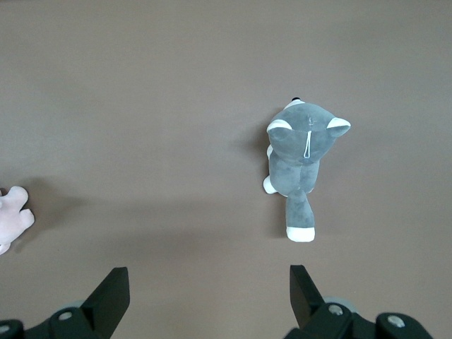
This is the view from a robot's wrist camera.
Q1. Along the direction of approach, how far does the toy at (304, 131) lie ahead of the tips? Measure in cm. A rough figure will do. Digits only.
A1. 30

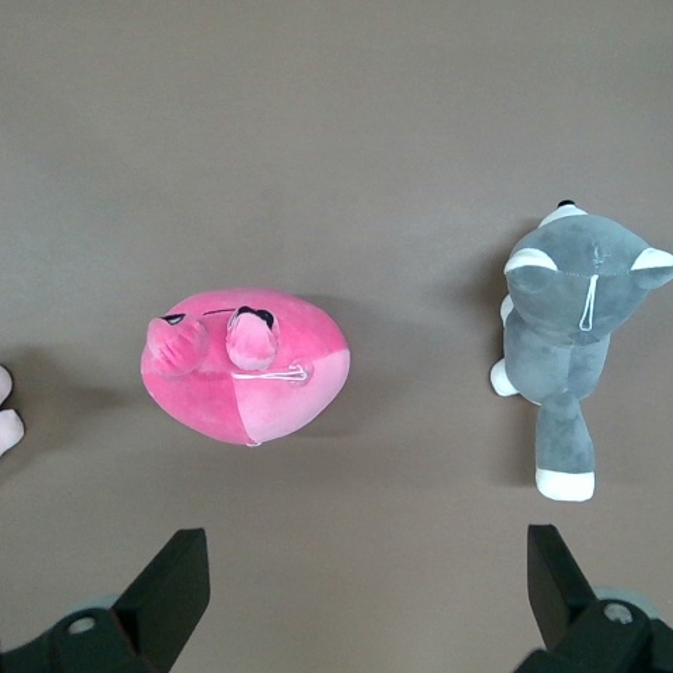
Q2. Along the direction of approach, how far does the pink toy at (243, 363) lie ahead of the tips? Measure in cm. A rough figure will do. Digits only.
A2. 25

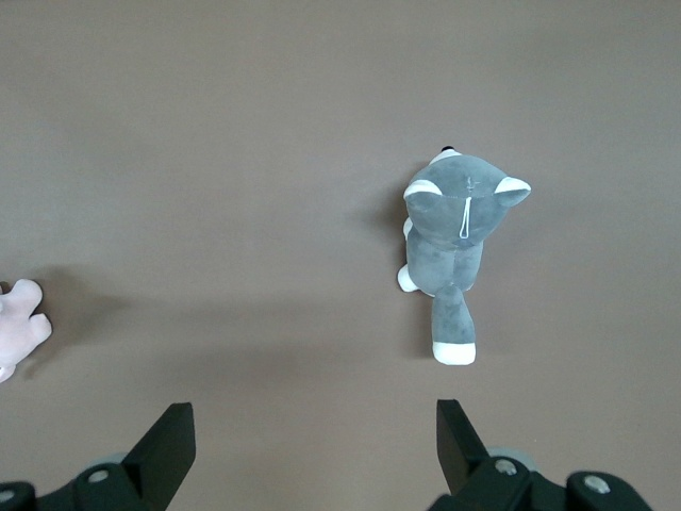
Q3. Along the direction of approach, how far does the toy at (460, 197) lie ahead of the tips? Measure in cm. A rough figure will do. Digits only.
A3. 30

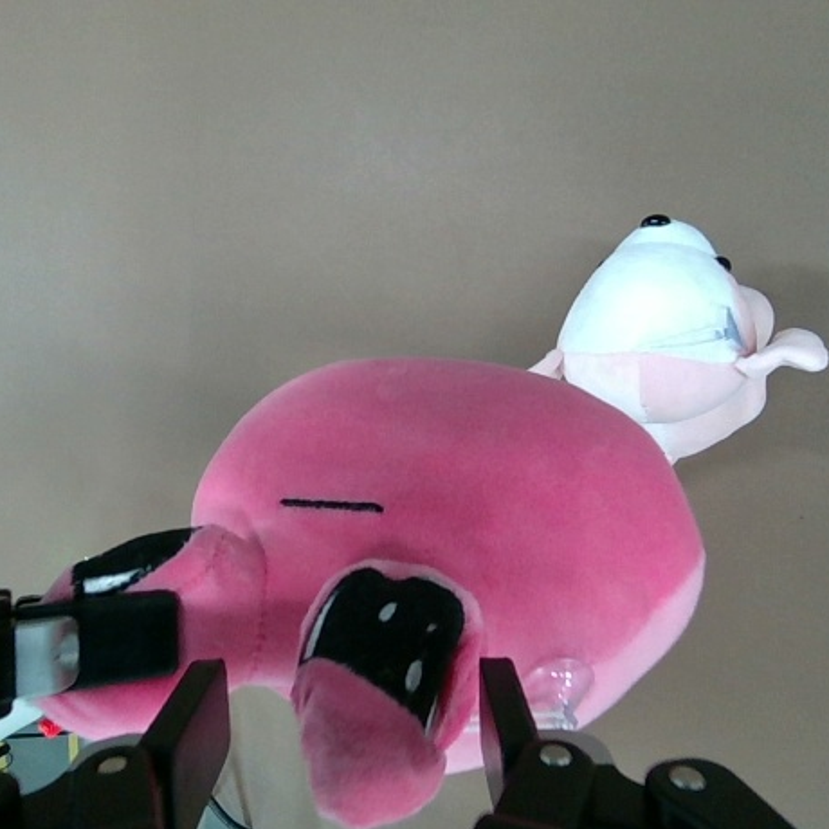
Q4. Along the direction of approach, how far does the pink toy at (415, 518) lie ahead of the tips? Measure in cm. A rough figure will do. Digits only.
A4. 3

